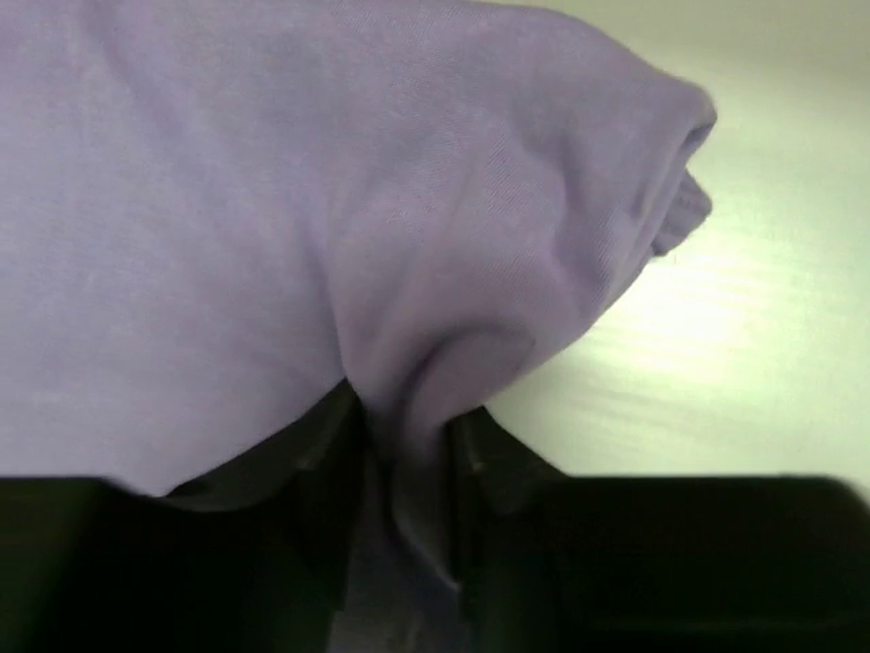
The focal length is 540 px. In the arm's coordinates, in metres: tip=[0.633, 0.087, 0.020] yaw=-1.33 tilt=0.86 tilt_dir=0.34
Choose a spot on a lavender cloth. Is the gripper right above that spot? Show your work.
Lavender cloth: at (267, 200)
Spot straight below the gripper: (405, 391)
Offset right in the image ≈ -0.041 m
Offset up in the image ≈ 0.054 m
Image right, in the arm's axes = (cos(yaw), sin(yaw)) = (cos(-1.33), sin(-1.33)) = (0.238, -0.971)
Image up, in the arm's axes = (-sin(yaw), cos(yaw)) = (0.971, 0.238)
Move = offset right × image right + offset up × image up = -0.041 × (0.238, -0.971) + 0.054 × (0.971, 0.238) = (0.043, 0.053) m
Target = tip + move = (0.633, 0.087) + (0.043, 0.053) = (0.676, 0.140) m
Length of the move = √(0.043² + 0.053²) = 0.068 m
Lined up (within 0.02 m)? 0.068 ≥ 0.02, so no
